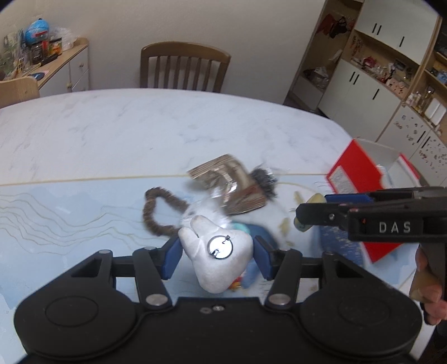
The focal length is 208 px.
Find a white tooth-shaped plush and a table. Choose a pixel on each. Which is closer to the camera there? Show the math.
White tooth-shaped plush: at (216, 251), depth: about 12.3 cm
Table: at (140, 132), depth: about 32.7 cm
Comparison: 12.3 < 32.7
Closer to the camera: white tooth-shaped plush
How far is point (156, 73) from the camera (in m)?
0.838
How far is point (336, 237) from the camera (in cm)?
28.3
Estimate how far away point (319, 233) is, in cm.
27.9
